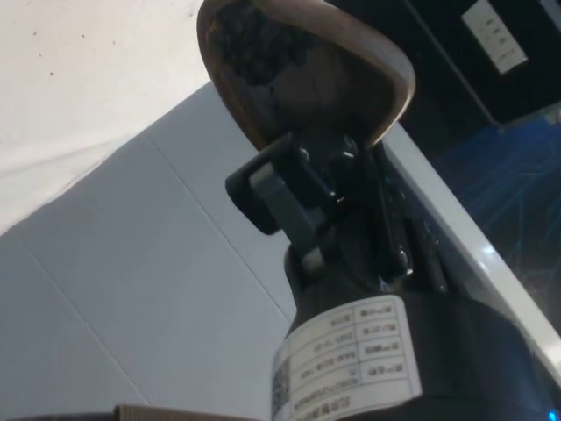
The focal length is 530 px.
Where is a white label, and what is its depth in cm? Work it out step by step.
Pixel: (482, 19)
Endpoints: (481, 45), (506, 28)
Span in the image = √((506 − 481)² + (45 − 28)²) = 30 px
True span ≈ 11.5 cm
Depth = focal length × true span ÷ span in the image = 530 × 11.5 ÷ 30 = 203.2 cm
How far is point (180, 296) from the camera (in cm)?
131.1
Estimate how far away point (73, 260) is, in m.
1.261
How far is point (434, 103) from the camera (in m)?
2.280
